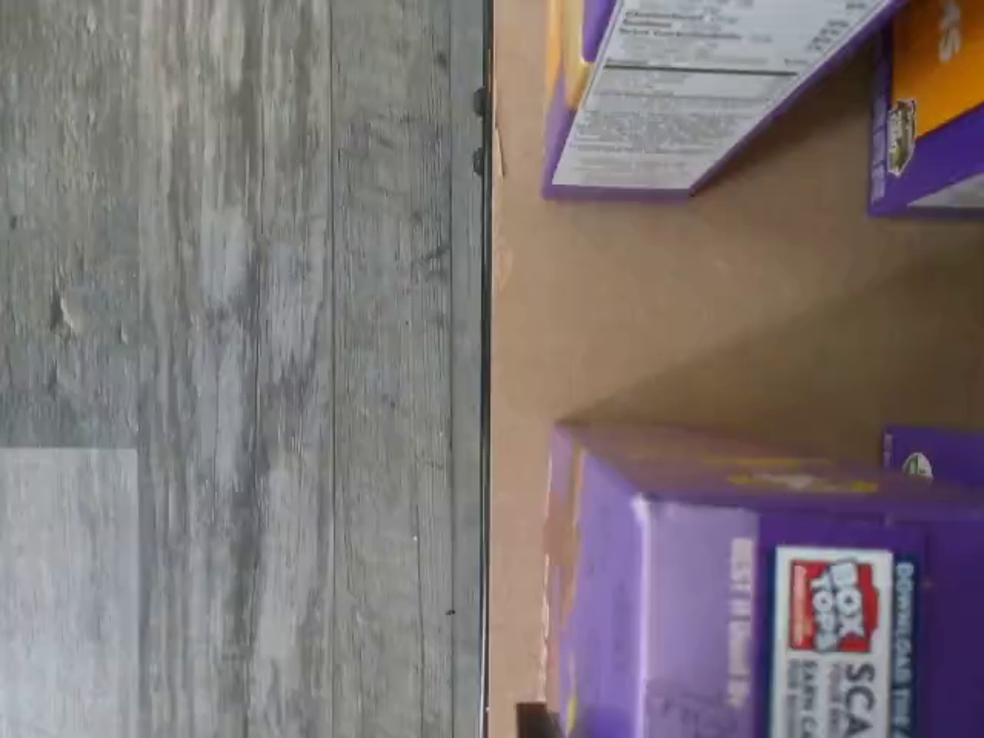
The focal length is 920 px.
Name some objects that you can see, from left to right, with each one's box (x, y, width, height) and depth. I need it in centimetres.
purple cardboard box: [543, 0, 360, 198], 19.4 cm
purple cardboard box: [869, 0, 115, 218], 26.3 cm
purple cardboard box: [883, 426, 101, 61], 26.5 cm

